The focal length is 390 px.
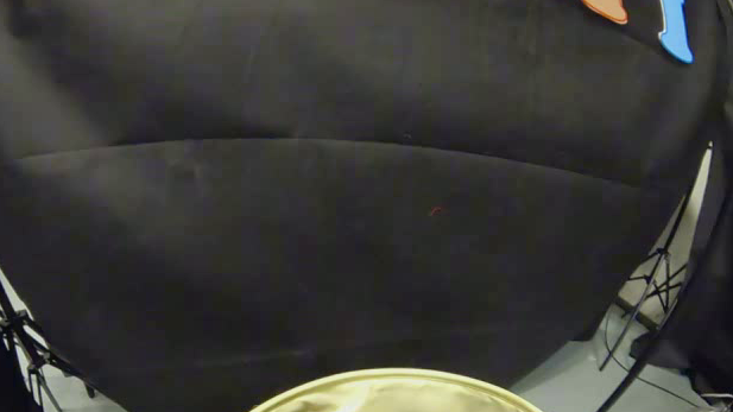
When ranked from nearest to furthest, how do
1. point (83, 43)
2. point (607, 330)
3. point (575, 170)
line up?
point (83, 43) → point (575, 170) → point (607, 330)

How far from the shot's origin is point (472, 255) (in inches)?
22.66

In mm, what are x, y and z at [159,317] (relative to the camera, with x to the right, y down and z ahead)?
(-282, 161, 440)

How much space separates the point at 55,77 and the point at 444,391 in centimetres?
60.0

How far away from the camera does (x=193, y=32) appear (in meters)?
0.365

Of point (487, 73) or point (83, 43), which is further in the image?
point (487, 73)

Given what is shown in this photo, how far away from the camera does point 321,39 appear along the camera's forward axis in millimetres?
416

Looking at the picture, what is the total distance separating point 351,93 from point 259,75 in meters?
0.111

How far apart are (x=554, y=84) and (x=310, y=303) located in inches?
20.90

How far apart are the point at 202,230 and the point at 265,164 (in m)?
0.118

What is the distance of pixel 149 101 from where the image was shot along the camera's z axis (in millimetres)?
373

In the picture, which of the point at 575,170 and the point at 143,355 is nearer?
the point at 143,355

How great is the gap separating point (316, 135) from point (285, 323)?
0.300 m

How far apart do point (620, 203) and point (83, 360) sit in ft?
3.237

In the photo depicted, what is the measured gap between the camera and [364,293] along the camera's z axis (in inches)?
21.32

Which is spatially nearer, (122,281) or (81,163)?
(81,163)

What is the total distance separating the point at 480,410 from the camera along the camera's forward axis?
333mm

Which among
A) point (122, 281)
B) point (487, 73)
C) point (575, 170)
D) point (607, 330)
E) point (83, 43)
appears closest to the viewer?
point (83, 43)

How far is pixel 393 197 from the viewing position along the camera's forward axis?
503 mm

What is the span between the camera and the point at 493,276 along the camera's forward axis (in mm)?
604

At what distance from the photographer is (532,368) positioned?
802 mm

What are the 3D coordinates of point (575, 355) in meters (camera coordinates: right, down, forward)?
(0.705, 0.507, 1.021)

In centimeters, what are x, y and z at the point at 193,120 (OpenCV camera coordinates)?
(-19.3, -12.2, 39.9)
